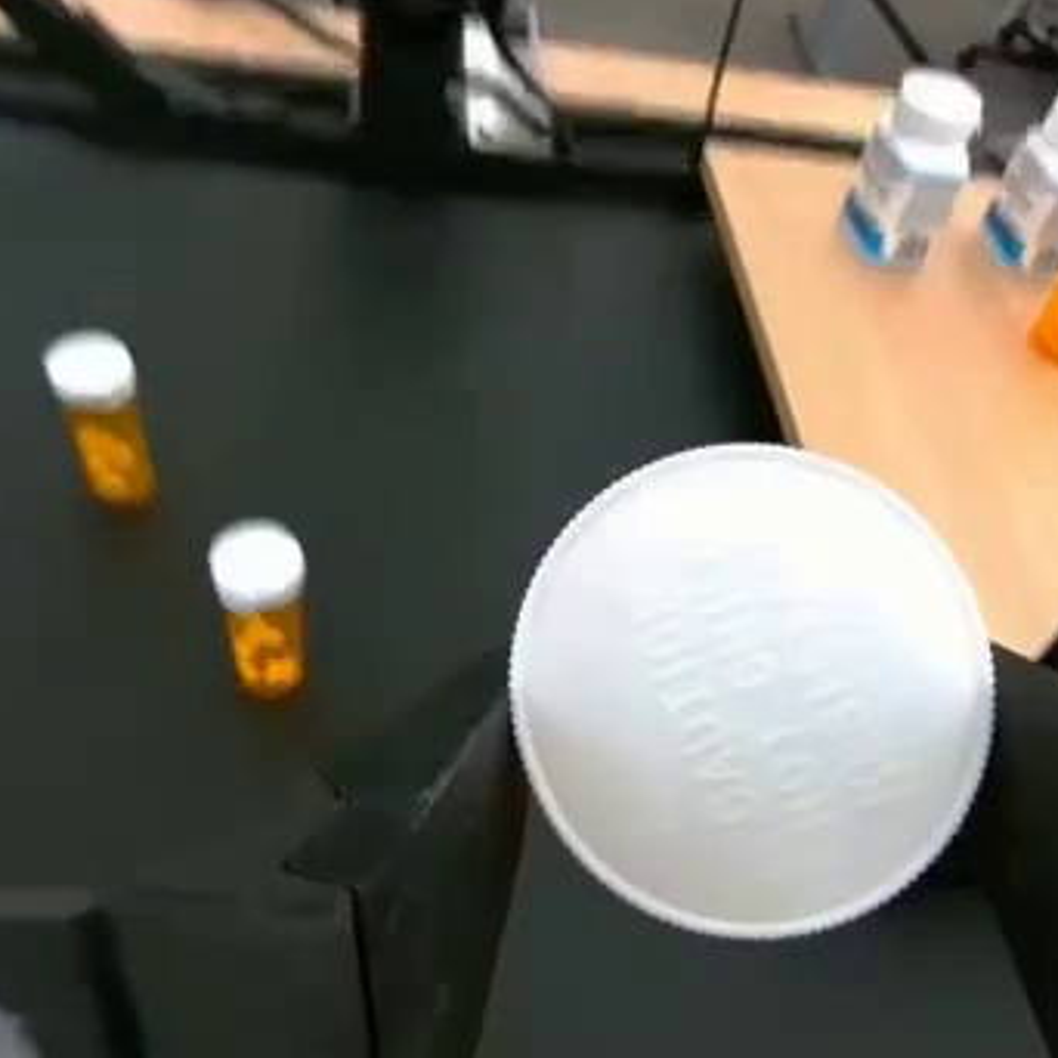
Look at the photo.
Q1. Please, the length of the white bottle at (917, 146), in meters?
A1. ~0.094 meters

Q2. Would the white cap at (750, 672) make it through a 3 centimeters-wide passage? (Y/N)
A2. N

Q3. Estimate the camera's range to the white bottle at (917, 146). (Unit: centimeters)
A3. ~46.7 centimeters

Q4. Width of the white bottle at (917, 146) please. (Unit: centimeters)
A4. ~5.0 centimeters

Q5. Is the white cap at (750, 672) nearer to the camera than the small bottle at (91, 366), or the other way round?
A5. the white cap

